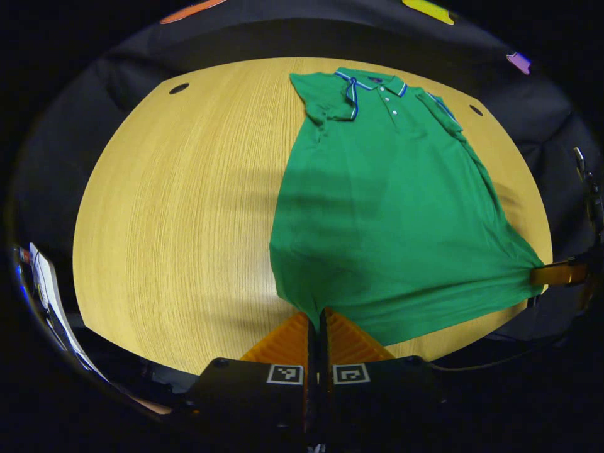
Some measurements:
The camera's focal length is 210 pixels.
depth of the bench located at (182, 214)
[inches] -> 8.5 inches, roughly.
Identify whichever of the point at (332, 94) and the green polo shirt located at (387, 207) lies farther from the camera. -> The point at (332, 94) is further.
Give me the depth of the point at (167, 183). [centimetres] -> I'd estimate 23.0 centimetres.
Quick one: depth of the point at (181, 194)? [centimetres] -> I'd estimate 22.4 centimetres.
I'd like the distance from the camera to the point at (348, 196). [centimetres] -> Somewhere near 22.0 centimetres.
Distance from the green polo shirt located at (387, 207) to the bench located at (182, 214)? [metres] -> Just about 0.243 metres.
